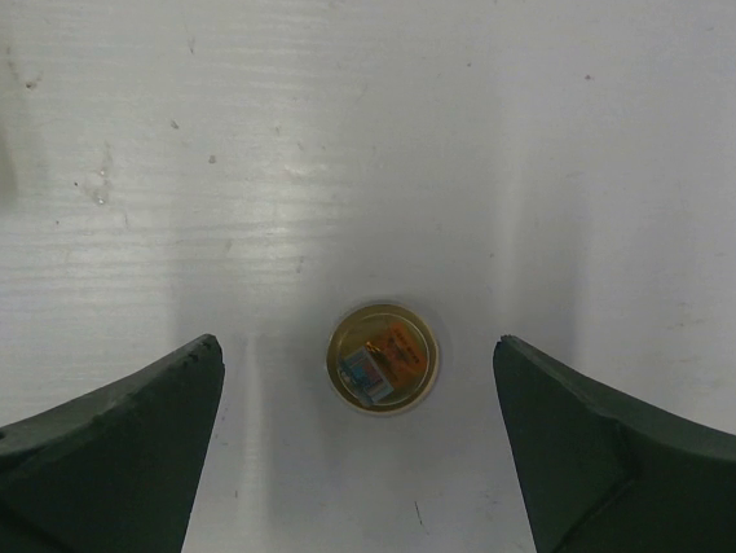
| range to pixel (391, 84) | 171 mm |
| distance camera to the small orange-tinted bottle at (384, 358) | 162 mm |
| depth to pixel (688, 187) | 180 mm |
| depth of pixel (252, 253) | 171 mm |
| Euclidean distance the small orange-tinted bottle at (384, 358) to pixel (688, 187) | 125 mm |
